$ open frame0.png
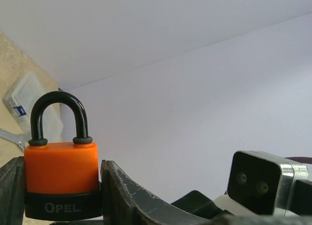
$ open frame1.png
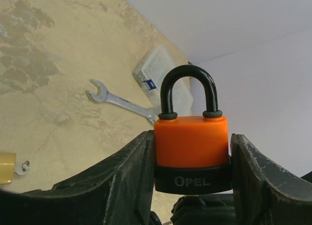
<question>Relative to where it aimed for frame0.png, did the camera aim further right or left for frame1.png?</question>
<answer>Left.</answer>
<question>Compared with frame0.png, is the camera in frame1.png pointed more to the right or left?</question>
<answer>Left.</answer>
